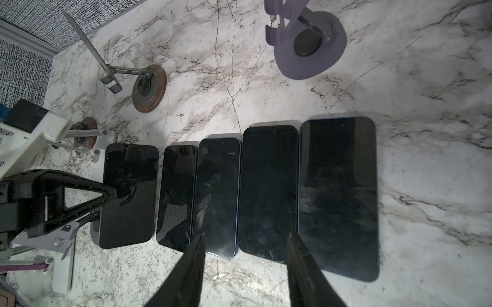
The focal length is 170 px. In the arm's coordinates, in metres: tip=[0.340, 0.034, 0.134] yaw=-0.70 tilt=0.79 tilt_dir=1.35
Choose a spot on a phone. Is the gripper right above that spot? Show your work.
Phone: pixel (270, 144)
Spot straight below the gripper: (279, 215)
Error right in the image ≈ -0.006 m
Error up in the image ≈ 0.077 m
Image right, in the arm's axes = (cos(yaw), sin(yaw)) = (cos(-0.70), sin(-0.70)) = (0.765, -0.644)
Image up, in the arm's axes = (-sin(yaw), cos(yaw)) = (0.644, 0.765)
Move = error right × image right + error up × image up = -0.006 × (0.765, -0.644) + 0.077 × (0.644, 0.765) = (0.045, 0.063) m
Goal = tip + move = (0.340, 0.034) + (0.045, 0.063) = (0.385, 0.097) m
Distance to move = √(0.045² + 0.063²) = 0.077 m
Lined up (within 0.02 m)? 0.077 ≥ 0.02, so no
